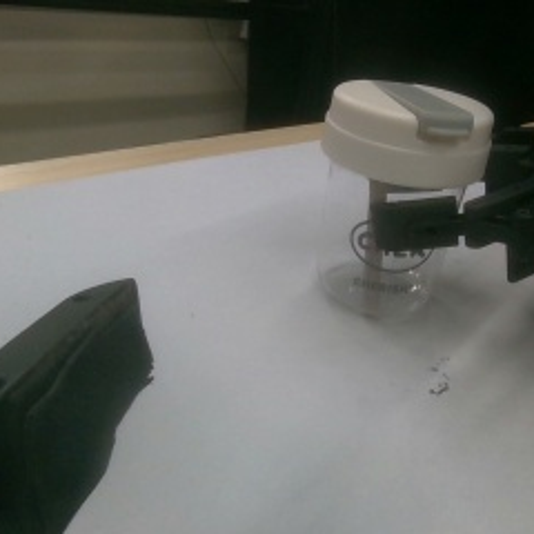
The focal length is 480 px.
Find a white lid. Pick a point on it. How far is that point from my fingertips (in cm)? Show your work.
Where the fingertips would meet: pixel (357, 299), depth ≈ 11.4 cm
White lid: pixel (408, 132), depth ≈ 20.8 cm
Ahead = object depth - fingertip depth = 20.8 - 11.4 = 9.4 cm
Right of the fingertips ≈ 3.0 cm
Down from the fingertips ≈ -6.6 cm
Straight-line distance = sqrt(ahead^2 + right^2 + down^2) = sqrt(9.4^2 + 3.0^2 + (-6.6)^2) = 11.9 cm
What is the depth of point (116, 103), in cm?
151.1
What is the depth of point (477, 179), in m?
0.228
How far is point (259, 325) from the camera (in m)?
0.255
